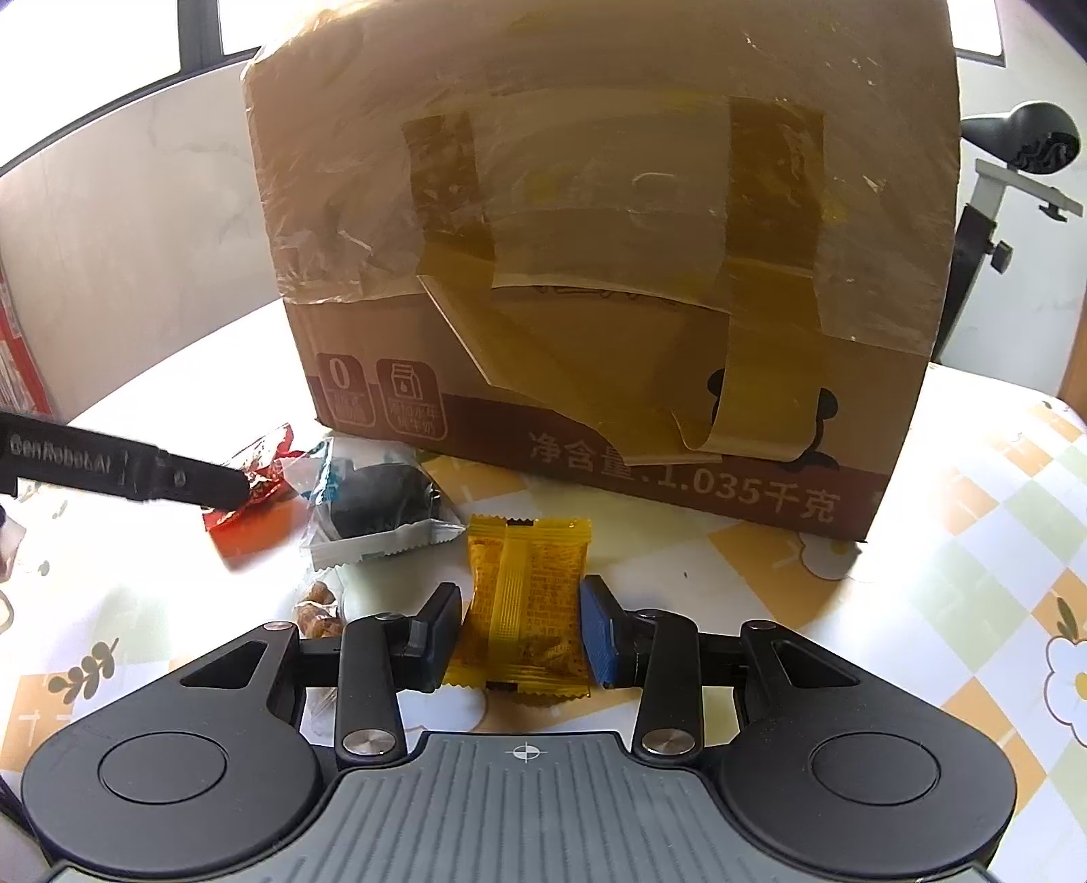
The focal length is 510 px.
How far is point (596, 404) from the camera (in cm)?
12.6
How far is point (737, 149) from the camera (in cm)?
11.7
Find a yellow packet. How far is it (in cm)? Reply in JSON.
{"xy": [518, 642], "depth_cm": 12.9}
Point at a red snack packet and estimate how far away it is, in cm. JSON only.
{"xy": [262, 461], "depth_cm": 24.8}
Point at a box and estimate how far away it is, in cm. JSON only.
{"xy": [632, 246], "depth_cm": 15.1}
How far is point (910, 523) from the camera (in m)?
0.186
